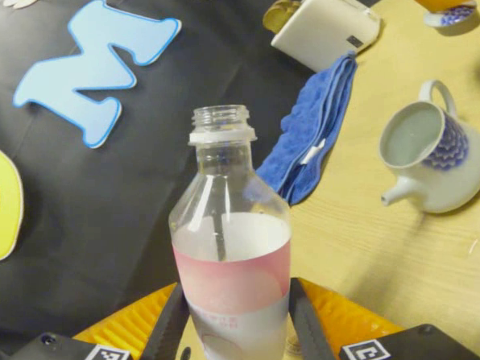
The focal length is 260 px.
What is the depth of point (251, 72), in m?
0.509
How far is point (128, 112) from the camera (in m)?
0.460
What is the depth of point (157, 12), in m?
0.458
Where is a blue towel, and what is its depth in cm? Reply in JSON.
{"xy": [299, 139], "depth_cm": 46.8}
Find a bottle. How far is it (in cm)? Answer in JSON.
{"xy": [231, 214], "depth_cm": 10.2}
